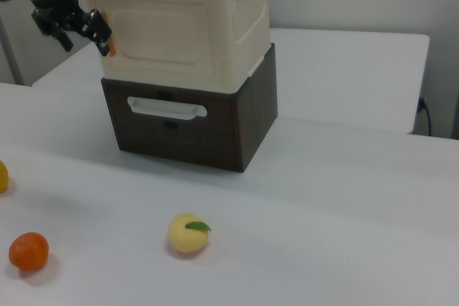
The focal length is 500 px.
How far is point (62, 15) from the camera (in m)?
0.888
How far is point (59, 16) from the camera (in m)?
0.887
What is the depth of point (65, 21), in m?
0.929
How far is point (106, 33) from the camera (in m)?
0.936
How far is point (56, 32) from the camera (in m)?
0.960
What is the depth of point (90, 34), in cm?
93.6
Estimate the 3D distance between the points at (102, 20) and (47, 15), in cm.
9.7
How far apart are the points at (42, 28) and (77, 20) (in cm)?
10.5
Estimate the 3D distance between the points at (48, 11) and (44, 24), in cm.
9.7
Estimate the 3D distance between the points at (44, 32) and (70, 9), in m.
0.123
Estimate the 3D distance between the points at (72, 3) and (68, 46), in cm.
14.4
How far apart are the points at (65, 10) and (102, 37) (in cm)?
8.2
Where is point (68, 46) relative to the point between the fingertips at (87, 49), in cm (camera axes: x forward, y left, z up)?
1.0, 4.1, 0.8
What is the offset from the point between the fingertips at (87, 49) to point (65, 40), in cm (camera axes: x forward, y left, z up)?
-0.1, 4.4, 1.8
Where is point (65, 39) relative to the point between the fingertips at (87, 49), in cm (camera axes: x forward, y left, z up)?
-0.1, 4.4, 2.0
